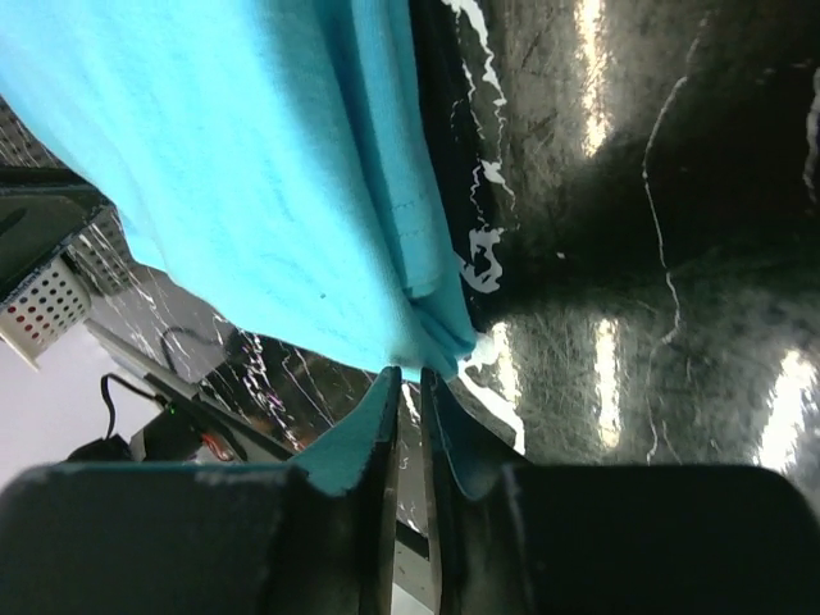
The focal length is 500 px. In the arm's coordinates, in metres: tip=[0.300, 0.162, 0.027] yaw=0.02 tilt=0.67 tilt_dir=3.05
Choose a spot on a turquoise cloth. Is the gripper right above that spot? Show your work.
Turquoise cloth: pixel (246, 128)
Where the gripper would land: (409, 378)
Offset right in the image ~ -0.042 m
Offset up in the image ~ 0.068 m
Image right, in the arm's axes = (cos(yaw), sin(yaw)) = (cos(0.02), sin(0.02)) = (1.000, 0.020)
Image up, in the arm's axes = (-sin(yaw), cos(yaw)) = (-0.020, 1.000)
Move = offset right * image right + offset up * image up = -0.042 * (1.000, 0.020) + 0.068 * (-0.020, 1.000) = (-0.043, 0.067) m
New position = tip + move = (0.300, 0.162) + (-0.043, 0.067) = (0.257, 0.229) m
Length of the move = sqrt((-0.043)**2 + 0.067**2) = 0.080 m
Lined up (within 0.02 m)? 0.080 >= 0.02, so no
